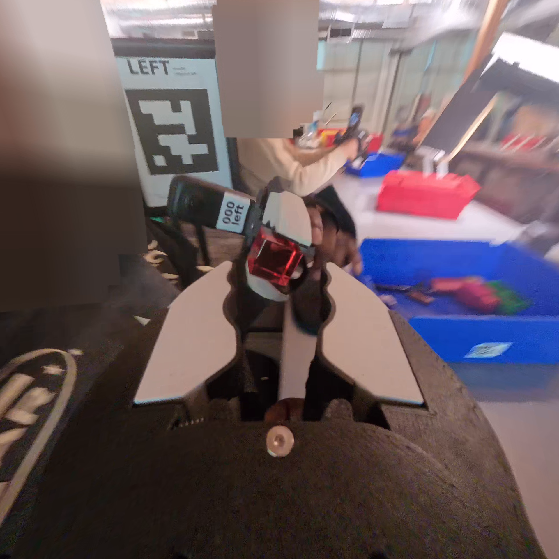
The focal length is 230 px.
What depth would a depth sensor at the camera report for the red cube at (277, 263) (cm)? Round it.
14 centimeters
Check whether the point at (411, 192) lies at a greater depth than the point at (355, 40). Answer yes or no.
No
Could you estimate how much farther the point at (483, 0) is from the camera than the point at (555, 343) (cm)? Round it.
353 centimeters
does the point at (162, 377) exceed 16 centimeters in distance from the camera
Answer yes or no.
No
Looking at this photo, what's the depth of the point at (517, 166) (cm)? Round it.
207 centimeters
